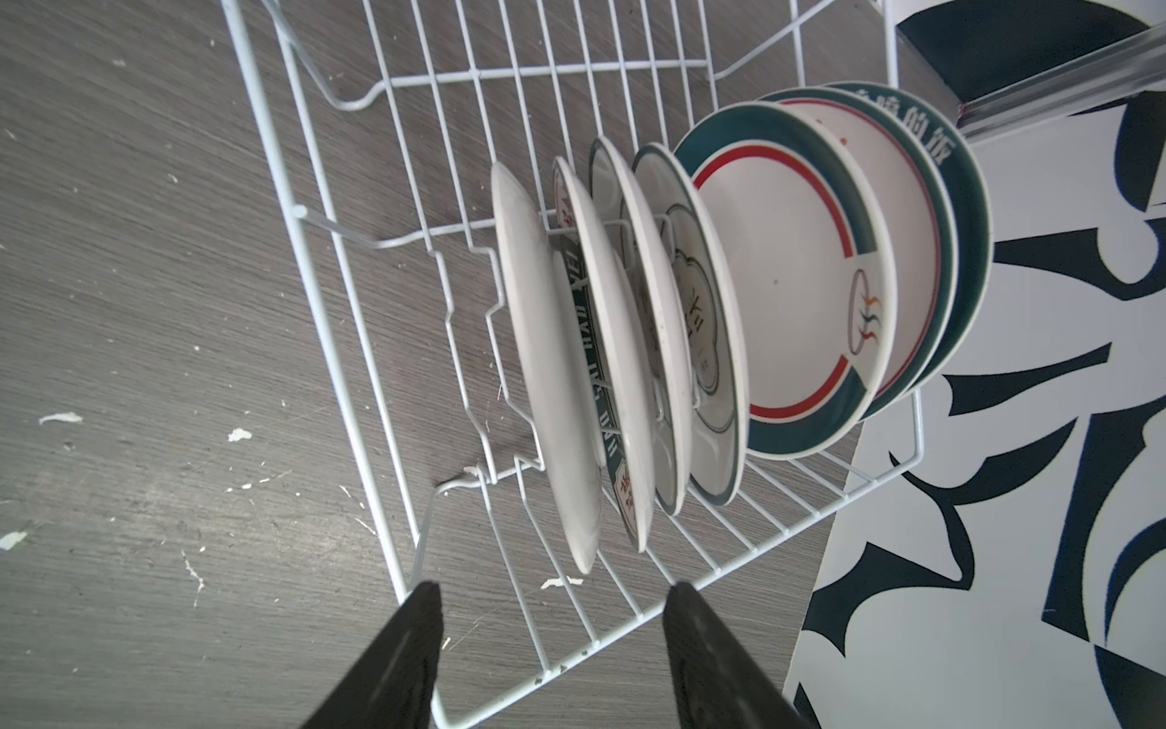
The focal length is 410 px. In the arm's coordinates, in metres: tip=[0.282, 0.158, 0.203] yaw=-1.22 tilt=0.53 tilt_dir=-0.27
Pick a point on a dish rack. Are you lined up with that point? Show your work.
Dish rack: pixel (495, 474)
Going straight down, the gripper lands at: (472, 435)
Error right in the picture ≈ 0.016 m
Error up in the picture ≈ -0.027 m
Picture right, in the arm's axes = (cos(yaw), sin(yaw)) = (cos(-1.22), sin(-1.22)) = (0.344, -0.939)
Picture up, in the arm's axes = (-sin(yaw), cos(yaw)) = (0.939, 0.344)
Move = error right × picture right + error up × picture up = 0.016 × (0.344, -0.939) + (-0.027) × (0.939, 0.344) = (-0.020, -0.024) m
New position = tip + move = (0.282, 0.158) + (-0.020, -0.024) = (0.262, 0.134) m
Length of the move = √((-0.020)² + (-0.024)²) = 0.031 m
Lined up (within 0.02 m)? 0.031 ≥ 0.02, so no
